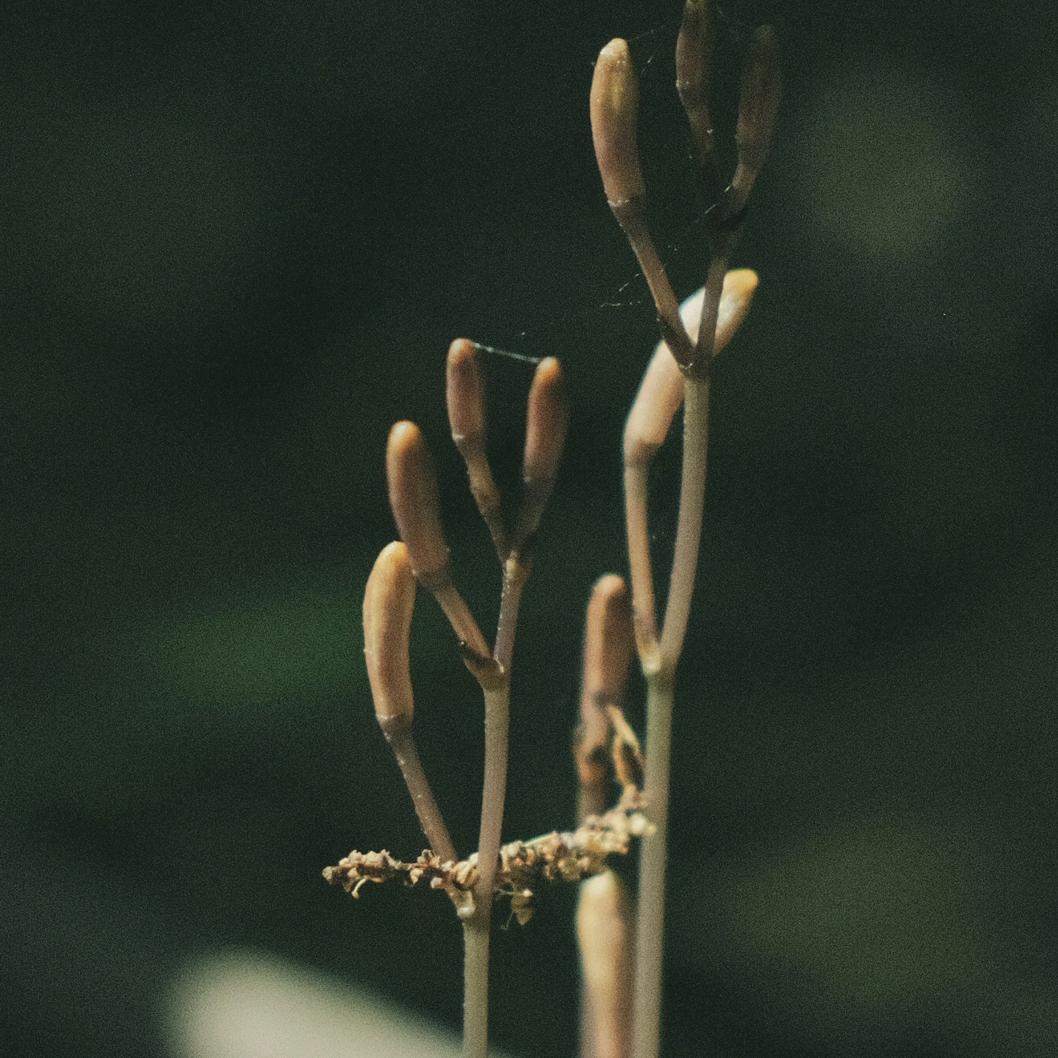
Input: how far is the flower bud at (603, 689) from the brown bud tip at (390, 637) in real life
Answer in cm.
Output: About 2.6 cm.
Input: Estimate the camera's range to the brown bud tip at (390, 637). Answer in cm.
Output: About 24.1 cm.
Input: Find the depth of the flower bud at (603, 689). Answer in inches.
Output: About 10.2 in.
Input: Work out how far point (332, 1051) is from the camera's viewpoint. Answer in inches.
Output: About 18.6 in.
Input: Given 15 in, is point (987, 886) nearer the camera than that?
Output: No.
